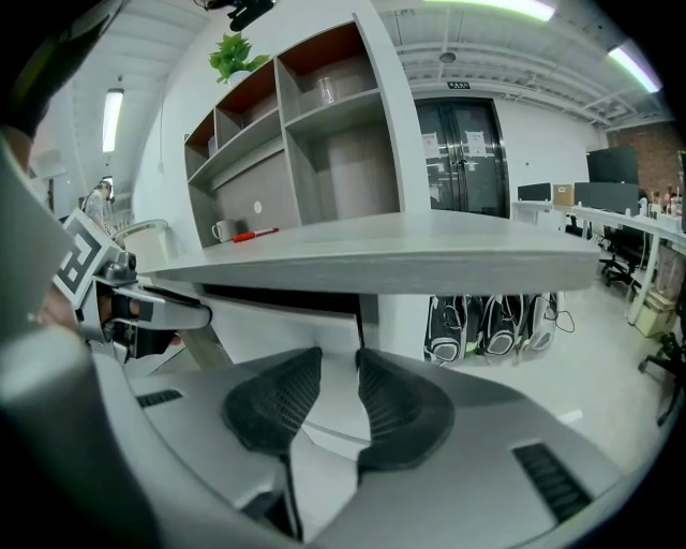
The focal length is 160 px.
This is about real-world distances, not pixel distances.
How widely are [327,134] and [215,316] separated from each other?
526mm

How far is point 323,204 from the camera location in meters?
0.494

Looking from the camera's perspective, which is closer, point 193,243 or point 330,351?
point 330,351

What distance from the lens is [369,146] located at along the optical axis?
387 mm

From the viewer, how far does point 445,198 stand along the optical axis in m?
2.537

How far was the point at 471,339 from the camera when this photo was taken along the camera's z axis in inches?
23.42

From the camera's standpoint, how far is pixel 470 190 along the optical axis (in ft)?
7.592

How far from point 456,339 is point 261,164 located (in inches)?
42.56

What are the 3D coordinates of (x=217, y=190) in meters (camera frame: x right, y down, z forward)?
(-0.630, -0.404, 0.642)

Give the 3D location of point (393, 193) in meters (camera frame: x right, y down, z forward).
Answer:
(0.142, -0.214, 0.412)

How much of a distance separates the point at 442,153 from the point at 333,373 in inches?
138.57

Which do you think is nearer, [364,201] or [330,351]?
[330,351]

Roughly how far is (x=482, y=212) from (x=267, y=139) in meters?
3.516

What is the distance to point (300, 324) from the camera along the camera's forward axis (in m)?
0.107

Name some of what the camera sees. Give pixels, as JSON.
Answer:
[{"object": "small green plant", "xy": [239, 50]}]

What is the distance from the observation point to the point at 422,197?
1.295 ft

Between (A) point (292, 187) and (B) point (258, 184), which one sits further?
(B) point (258, 184)

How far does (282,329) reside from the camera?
11.3cm
